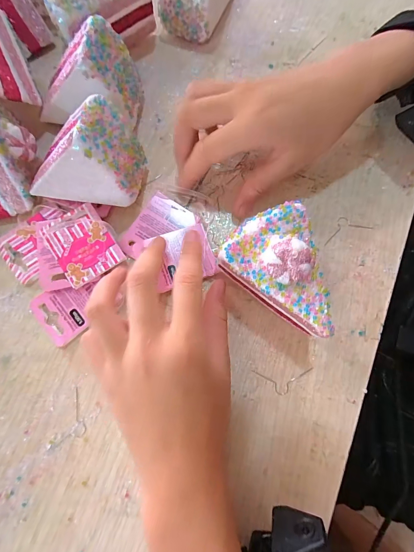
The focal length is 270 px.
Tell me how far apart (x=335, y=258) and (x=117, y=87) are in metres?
0.222

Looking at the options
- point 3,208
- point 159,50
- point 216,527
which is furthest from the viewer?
point 159,50

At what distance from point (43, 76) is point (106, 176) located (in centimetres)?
18.0

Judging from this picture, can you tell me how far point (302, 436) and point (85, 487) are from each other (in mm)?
154

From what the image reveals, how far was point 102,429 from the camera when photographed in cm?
19.7

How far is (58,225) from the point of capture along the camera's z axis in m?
0.216

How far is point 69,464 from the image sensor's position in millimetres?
191

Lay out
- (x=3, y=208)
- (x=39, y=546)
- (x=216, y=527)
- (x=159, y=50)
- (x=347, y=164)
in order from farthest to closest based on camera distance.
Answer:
(x=159, y=50), (x=347, y=164), (x=3, y=208), (x=39, y=546), (x=216, y=527)

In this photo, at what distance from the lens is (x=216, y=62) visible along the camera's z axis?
27.3cm

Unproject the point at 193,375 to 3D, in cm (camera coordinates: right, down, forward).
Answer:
(-0.8, 5.4, 15.0)

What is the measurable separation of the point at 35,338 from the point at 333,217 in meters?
0.261

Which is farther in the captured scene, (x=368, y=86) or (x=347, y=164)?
(x=347, y=164)

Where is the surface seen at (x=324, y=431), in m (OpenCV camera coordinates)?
(0.084, 0.111, 0.196)

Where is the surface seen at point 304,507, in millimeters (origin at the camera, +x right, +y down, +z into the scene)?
(65, 153, 182)

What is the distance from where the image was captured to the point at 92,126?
17.9 cm

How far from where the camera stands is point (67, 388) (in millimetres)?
203

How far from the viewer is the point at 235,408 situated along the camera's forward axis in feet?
0.651

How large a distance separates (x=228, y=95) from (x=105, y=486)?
284mm

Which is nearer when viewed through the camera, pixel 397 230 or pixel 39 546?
pixel 39 546

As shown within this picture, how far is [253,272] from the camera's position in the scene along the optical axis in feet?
0.565

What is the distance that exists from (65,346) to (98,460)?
0.274 ft

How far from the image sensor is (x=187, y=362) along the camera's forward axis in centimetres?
14.8

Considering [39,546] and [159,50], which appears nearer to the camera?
[39,546]
